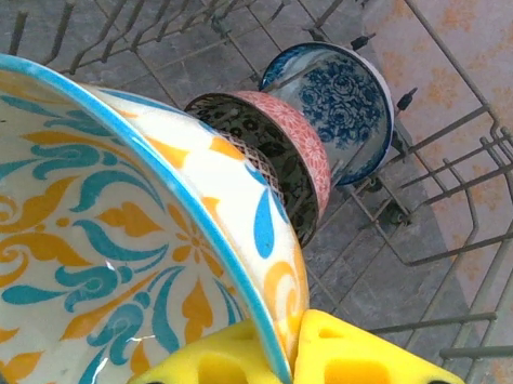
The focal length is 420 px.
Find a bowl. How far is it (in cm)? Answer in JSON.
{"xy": [331, 84], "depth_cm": 36.5}
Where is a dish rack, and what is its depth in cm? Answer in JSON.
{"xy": [193, 5], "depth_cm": 42.9}
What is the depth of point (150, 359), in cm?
14.4
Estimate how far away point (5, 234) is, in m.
0.132
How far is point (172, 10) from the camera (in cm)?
41.3
